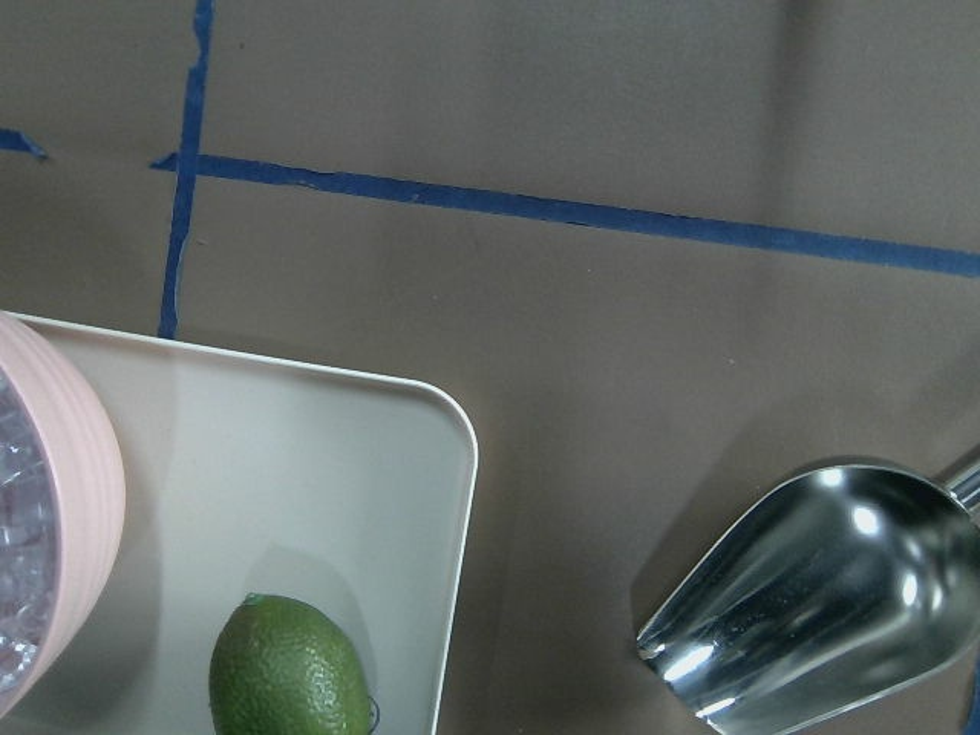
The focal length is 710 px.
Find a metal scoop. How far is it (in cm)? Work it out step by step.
Pixel: (835, 597)
Edge pixels: (780, 486), (866, 702)
Size in pixels = √((866 − 780)² + (702 − 486)²) = 232 px
Actual size ≈ 10.1 cm
Depth = focal length × actual size ÷ size in pixels = 710 × 10.1 ÷ 232 = 30.9 cm
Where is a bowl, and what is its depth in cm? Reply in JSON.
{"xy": [63, 486], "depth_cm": 26.3}
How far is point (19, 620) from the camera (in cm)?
31.8
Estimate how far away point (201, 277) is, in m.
0.350
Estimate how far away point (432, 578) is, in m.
0.342
